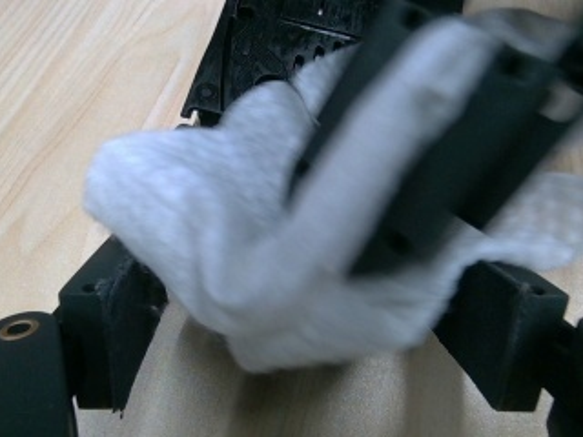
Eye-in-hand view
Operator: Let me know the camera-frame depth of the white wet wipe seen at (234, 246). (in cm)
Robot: roughly 6.4 cm
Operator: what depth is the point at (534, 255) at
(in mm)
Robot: roughly 75 mm
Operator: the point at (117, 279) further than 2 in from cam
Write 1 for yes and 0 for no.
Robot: 1
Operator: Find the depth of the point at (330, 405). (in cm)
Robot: roughly 9.7 cm
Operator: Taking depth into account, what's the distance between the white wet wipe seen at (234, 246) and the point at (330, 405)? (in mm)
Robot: roughly 56 mm
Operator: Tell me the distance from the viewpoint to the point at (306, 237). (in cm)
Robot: roughly 6.1 cm
